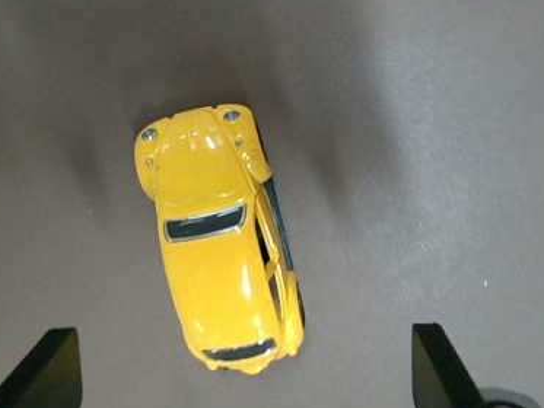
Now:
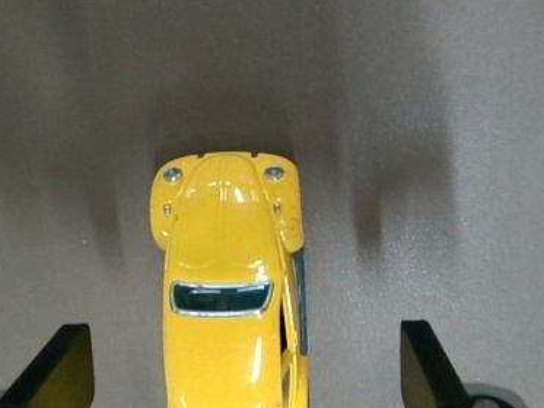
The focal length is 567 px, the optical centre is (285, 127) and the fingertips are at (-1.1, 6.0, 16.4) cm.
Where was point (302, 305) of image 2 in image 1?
[280, 227]
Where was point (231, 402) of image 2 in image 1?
[231, 310]
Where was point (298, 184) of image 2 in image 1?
[253, 122]
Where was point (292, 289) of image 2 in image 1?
[265, 209]
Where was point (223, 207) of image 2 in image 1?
[195, 153]
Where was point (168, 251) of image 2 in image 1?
[156, 197]
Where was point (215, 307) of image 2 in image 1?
[202, 231]
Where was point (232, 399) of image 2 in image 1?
[231, 307]
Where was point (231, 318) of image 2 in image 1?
[215, 236]
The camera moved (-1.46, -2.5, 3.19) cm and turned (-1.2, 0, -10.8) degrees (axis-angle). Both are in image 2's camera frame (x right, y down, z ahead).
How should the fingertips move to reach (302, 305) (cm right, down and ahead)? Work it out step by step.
In image 1: (280, 227)
Lens distortion: small
Corrected for the turn = (280, 227) rotated by (1.2, 0, 10.8) degrees = (263, 212)
Parallax in y = 212 − 305 = -93 px
Pixels from centre = 212 − 127 = 85 px
Depth = (focal length × move down − pixels from centre × move ahead) / parallax = (567 × (-2.5) − 85 × 3.19) / (-93) = (-1417.5 − 271.15) / (-93) = -1688.65 / (-93) = 18.2 cm
Right of the camera = (x − centre x) × depth / focal length = (302 − 285) × 18.2 / 567 = 0.5 cm
Down from the camera = (y − centre y) × depth / focal length = (305 − 127) × 18.2 / 567 = 5.7 cm
From the fingertips = (right, down, depth) − fingertips = (0.5, 5.7, 18.2) − (-1.1, 6.0, 16.4) = (1.6, -0.3, 1.8) cm
Between the fingers? no
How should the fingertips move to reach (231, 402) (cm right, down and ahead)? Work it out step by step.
In image 1: (231, 310)
Lens distortion: small
Corrected for the turn = (231, 310) rotated by (1.2, 0, 10.8) degrees = (199, 284)
Parallax in y = 284 − 402 = -118 px
Pixels from centre = 284 − 127 = 157 px
Depth = (focal length × move down − pixels from centre × move ahead) / parallax = (567 × (-2.5) − 157 × 3.19) / (-118) = (-1417.5 − 500.83) / (-118) = -1918.33 / (-118) = 16.3 cm
Right of the camera = (x − centre x) × depth / focal length = (231 − 285) × 16.3 / 567 = -1.6 cm
Down from the camera = (y − centre y) × depth / focal length = (402 − 127) × 16.3 / 567 = 7.9 cm
From the fingertips = (right, down, depth) − fingertips = (-1.6, 7.9, 16.3) − (-1.1, 6.0, 16.4) = (-0.5, 1.9, -0.1) cm
Between the fingers? no
